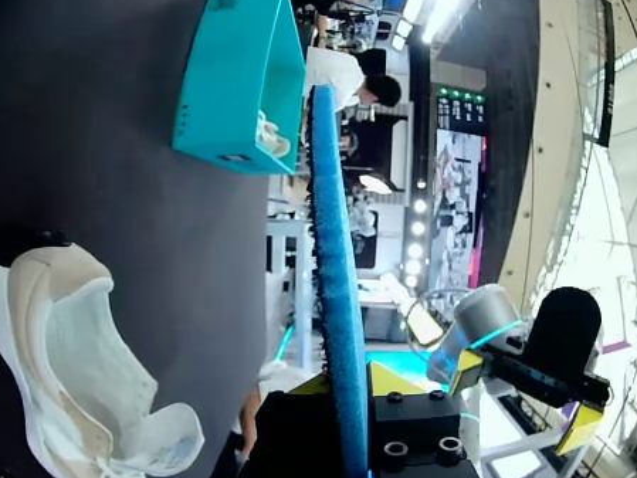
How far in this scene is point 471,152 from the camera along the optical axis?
5.66 metres

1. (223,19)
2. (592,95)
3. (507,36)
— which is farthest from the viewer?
(507,36)

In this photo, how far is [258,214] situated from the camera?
95.1 cm

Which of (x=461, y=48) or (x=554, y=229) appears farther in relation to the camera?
(x=461, y=48)

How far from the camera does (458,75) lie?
550.9 centimetres

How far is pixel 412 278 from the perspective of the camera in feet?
20.68

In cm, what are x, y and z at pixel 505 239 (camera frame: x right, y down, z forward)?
(371.2, -2.2, 516.0)

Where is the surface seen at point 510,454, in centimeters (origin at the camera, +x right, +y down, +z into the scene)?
(135.4, 161.6, 144.9)

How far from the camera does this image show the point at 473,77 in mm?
5447

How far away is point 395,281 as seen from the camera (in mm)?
6314

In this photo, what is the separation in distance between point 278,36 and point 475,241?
20.951 feet

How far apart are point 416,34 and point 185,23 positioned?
726.5 cm

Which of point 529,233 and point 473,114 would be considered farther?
point 473,114

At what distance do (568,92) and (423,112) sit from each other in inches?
125.78

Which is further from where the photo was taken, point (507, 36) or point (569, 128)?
point (507, 36)

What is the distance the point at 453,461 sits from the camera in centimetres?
4.3

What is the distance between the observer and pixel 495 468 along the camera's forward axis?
1902mm

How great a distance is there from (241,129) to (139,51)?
0.620 ft

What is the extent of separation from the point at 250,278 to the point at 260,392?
59.0 cm

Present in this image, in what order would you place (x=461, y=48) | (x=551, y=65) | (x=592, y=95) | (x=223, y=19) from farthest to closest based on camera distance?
1. (x=461, y=48)
2. (x=551, y=65)
3. (x=592, y=95)
4. (x=223, y=19)

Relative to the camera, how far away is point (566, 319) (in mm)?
186

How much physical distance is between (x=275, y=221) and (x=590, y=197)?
16.429ft

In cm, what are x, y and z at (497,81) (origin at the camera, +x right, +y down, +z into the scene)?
(374.5, -351.8, 503.0)
